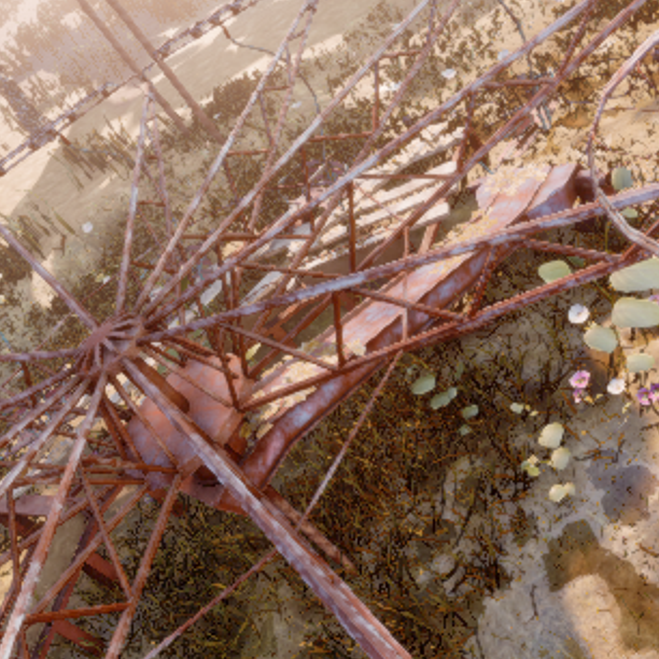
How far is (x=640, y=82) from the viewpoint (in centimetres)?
928

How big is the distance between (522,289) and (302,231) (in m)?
3.70

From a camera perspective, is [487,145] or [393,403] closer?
[487,145]

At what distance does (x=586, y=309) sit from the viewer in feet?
22.2

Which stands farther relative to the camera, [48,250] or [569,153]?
[48,250]

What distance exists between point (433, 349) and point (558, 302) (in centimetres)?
149

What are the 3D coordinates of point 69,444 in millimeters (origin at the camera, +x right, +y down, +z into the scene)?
(-3500, 1493, 9757)

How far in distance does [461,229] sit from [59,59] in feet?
93.6

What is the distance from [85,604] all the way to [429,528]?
14.3ft

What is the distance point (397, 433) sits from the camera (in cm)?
757

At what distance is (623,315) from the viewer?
17.2 feet

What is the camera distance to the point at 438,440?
6861 millimetres

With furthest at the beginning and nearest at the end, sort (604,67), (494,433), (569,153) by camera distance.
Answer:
(604,67) → (569,153) → (494,433)

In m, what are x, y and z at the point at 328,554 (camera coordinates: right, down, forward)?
(0.01, 1.96, 6.46)

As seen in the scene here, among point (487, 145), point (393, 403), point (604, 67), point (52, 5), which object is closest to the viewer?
point (487, 145)

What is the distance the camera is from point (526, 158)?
970 centimetres

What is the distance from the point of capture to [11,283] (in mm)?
16044

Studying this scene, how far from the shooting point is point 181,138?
1614 cm

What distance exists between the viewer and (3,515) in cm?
1025

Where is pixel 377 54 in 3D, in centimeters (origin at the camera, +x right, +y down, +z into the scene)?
(39, -221, 527)

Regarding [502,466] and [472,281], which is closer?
[502,466]

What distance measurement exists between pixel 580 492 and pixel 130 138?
16.8m

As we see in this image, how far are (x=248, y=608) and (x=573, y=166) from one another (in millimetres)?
5902
